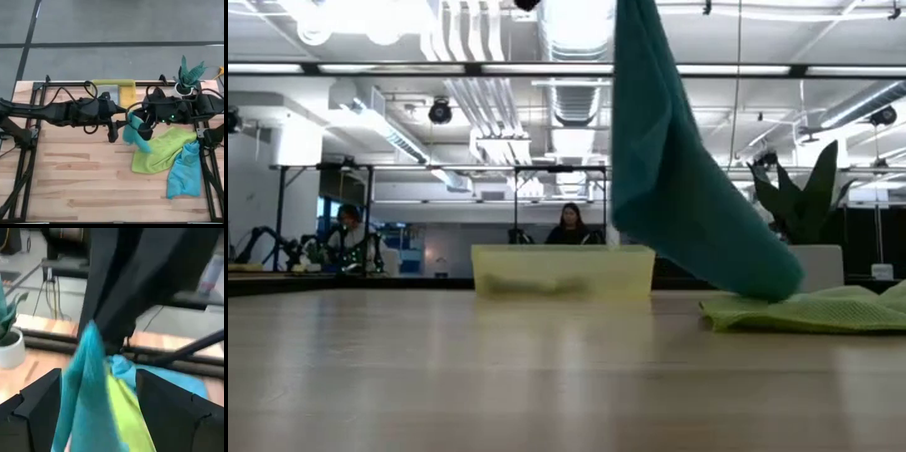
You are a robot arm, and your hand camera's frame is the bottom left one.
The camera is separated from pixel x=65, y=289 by 117.2 in.
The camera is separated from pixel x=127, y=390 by 19.7 in.
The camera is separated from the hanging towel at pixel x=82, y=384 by 4.3 in.
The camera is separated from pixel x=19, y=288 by 109.6 in.
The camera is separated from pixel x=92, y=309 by 4.2 in.
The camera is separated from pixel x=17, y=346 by 20.6 in.
